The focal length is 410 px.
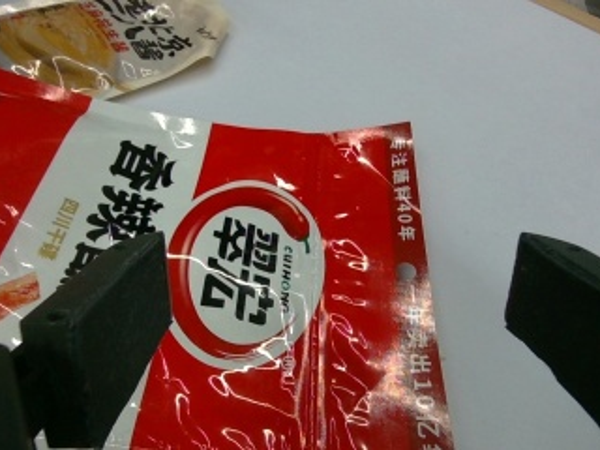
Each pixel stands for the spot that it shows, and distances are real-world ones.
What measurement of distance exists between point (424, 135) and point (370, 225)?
0.269 feet

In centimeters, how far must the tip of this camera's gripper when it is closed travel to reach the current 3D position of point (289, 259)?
5.9

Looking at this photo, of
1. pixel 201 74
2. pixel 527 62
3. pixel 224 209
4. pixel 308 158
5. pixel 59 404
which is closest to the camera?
pixel 59 404

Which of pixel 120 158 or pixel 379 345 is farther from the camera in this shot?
pixel 120 158

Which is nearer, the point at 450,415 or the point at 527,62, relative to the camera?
the point at 450,415

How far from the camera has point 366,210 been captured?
0.601ft

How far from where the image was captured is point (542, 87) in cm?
27.6

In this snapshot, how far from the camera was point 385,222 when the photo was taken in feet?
0.587

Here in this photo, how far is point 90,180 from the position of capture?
170mm

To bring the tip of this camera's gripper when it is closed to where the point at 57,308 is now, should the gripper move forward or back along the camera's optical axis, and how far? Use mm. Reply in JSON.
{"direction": "back", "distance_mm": 49}

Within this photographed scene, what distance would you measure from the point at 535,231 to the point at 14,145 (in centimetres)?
23.6

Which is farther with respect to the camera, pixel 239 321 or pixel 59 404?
pixel 239 321

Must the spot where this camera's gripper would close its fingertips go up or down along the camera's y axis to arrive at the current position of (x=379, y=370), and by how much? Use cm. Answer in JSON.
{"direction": "down", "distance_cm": 4.5}

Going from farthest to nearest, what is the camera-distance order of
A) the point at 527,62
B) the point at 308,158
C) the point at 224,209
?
the point at 527,62 → the point at 308,158 → the point at 224,209

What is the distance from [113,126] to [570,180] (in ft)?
0.794

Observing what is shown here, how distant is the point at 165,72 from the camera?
0.225 meters

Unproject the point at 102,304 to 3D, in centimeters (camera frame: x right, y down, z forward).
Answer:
(-3.3, 1.3, 6.8)

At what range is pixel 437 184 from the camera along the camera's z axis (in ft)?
0.687

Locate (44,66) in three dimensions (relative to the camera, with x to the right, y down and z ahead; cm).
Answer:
(-12.4, -7.7, 19.8)

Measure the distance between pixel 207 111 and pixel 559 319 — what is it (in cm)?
18.8

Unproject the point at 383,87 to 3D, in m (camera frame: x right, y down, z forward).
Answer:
(0.052, -0.085, 0.250)

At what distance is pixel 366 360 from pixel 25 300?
119 mm

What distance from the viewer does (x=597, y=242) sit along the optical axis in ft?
0.661

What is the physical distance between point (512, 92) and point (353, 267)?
0.186 metres

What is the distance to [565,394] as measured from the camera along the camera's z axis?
0.155m

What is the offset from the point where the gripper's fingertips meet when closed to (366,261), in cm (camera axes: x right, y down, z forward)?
(1.8, 0.9, 5.7)

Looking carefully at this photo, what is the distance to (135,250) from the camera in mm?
84
